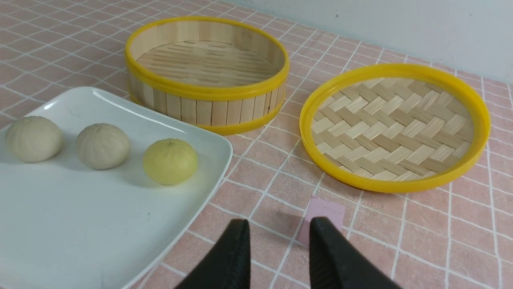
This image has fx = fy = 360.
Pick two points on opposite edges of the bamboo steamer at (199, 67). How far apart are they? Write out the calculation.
Actual span ≈ 22.3 cm
Opposite edges: (126, 43), (284, 96)
Span in pixels = √((284 - 126)² + (96 - 43)²) = 167 px
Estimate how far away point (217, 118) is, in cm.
45.0
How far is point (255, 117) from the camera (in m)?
0.475
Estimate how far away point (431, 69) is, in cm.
50.1
